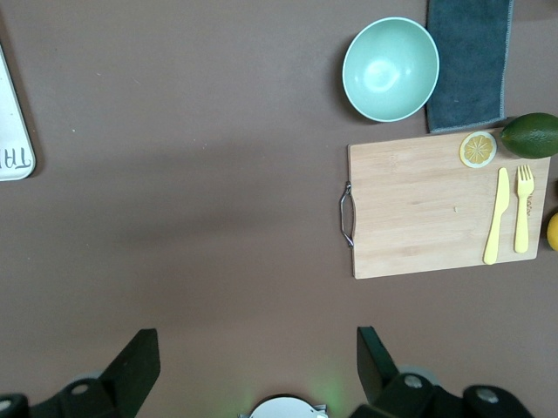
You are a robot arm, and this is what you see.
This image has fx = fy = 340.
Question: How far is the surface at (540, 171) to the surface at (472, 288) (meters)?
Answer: The distance is about 0.232 metres.

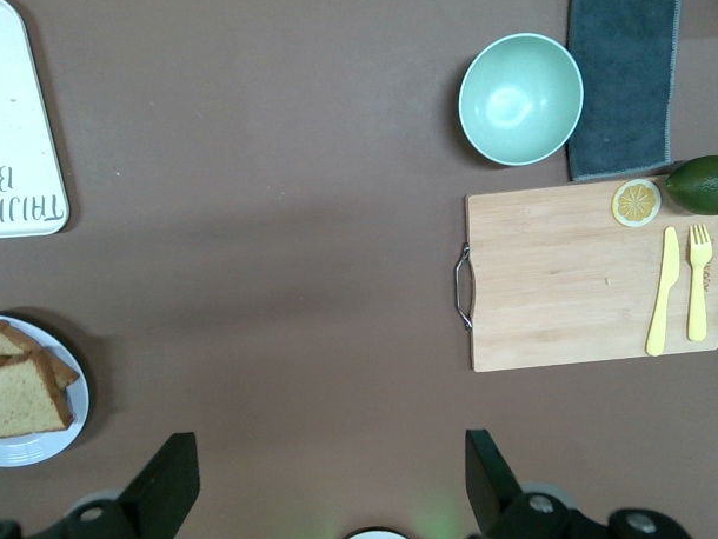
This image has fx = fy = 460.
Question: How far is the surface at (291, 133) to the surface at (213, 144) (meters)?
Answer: The distance is about 0.094 metres.

